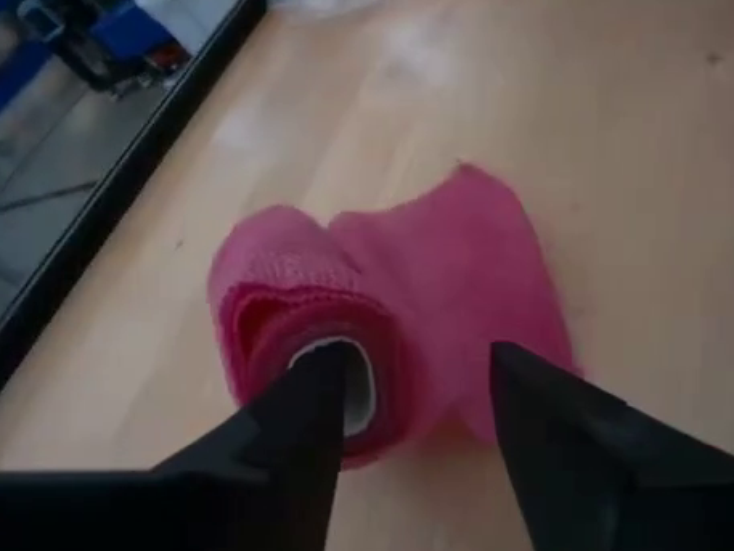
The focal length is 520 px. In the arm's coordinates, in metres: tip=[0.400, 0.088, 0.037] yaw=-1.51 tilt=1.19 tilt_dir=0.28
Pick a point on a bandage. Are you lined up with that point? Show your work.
Bandage: pixel (391, 330)
Spot straight below the gripper: (478, 441)
Offset right in the picture ~ -0.003 m
Offset up in the picture ~ 0.006 m
Picture right, in the arm's axes = (cos(yaw), sin(yaw)) = (cos(-1.51), sin(-1.51)) = (0.061, -0.998)
Picture up, in the arm's axes = (-sin(yaw), cos(yaw)) = (0.998, 0.061)
Move = offset right * picture right + offset up * picture up = -0.003 * (0.061, -0.998) + 0.006 * (0.998, 0.061) = (0.006, 0.003) m
Target = tip + move = (0.400, 0.088) + (0.006, 0.003) = (0.406, 0.091) m
Length of the move = sqrt(0.006**2 + 0.003**2) = 0.007 m
Lined up (within 0.02 m)? 0.007 < 0.02, so yes
